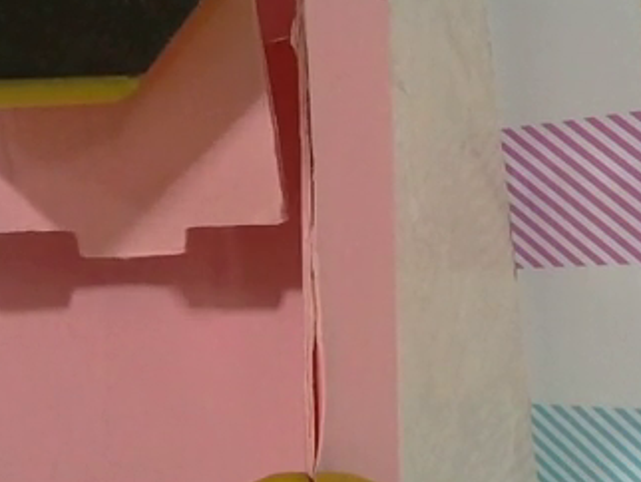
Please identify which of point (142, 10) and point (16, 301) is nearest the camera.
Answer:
Point (142, 10).
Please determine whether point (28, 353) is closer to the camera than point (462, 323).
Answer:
Yes.
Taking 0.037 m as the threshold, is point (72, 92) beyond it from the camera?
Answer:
Yes.
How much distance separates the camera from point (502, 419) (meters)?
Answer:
0.437 m.
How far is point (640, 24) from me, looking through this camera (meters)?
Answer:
0.429 m.
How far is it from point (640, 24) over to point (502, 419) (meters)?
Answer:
0.229 m.
